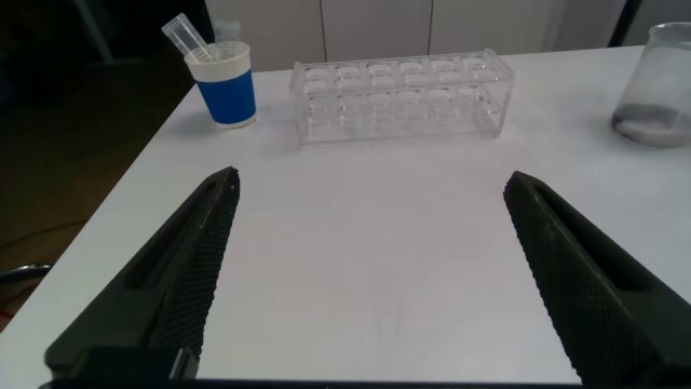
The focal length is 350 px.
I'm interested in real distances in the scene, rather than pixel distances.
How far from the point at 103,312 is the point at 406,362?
193mm

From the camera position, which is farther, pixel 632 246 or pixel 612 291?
pixel 632 246

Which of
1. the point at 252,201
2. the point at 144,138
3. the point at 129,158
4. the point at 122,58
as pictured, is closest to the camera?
the point at 252,201

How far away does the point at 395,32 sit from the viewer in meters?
1.298

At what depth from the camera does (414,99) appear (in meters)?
0.388

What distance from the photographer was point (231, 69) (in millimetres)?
405

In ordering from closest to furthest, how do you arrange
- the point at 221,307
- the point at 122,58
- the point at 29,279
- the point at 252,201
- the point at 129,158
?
the point at 221,307
the point at 252,201
the point at 29,279
the point at 129,158
the point at 122,58

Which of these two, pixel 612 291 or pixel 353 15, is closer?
pixel 612 291

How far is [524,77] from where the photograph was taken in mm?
516

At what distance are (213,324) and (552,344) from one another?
22.7 cm

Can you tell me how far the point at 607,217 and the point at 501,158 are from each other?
0.362 ft

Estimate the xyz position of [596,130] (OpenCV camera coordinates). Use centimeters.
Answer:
(29.8, -7.3, 40.0)

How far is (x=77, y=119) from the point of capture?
2.249 metres

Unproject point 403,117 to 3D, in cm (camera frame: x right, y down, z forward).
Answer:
(7.4, -8.8, 40.3)

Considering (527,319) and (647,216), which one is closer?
(527,319)

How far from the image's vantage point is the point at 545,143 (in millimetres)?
387

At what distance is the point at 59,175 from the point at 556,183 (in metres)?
2.222

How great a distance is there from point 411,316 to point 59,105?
306.7cm

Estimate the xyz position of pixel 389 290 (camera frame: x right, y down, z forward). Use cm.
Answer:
(3.7, 7.1, 25.8)

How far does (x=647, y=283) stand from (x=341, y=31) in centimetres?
137.7

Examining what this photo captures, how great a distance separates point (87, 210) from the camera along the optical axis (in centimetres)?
157.0

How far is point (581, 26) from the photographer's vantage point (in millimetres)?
1169

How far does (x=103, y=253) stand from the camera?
0.307 metres
